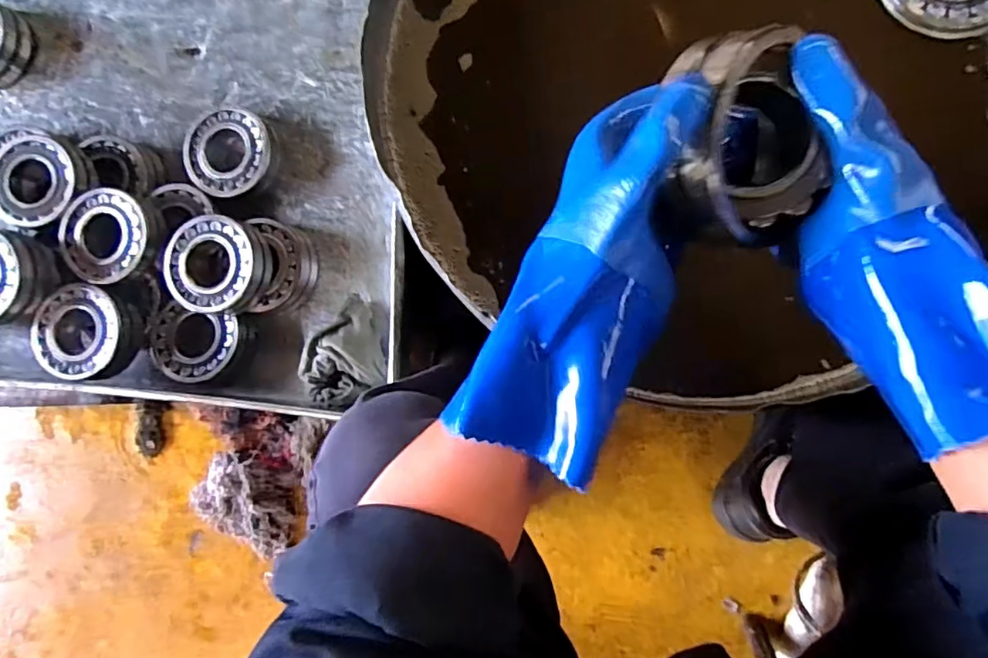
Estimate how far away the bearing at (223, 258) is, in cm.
66.7
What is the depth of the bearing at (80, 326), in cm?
67.1
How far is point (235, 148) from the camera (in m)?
0.685
